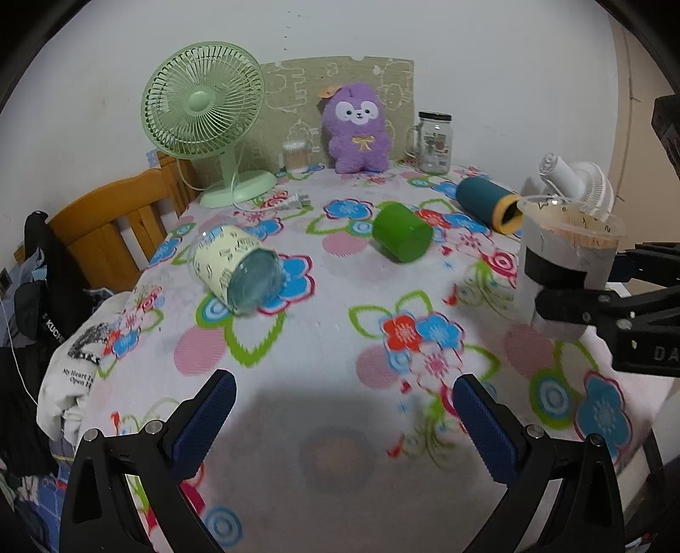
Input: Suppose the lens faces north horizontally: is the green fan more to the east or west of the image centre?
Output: West
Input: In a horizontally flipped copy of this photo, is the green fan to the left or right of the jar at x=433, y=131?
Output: Right
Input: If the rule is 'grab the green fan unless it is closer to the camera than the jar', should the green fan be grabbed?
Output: No
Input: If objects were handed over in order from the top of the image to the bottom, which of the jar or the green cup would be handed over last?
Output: The green cup
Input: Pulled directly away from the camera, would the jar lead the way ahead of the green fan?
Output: Yes
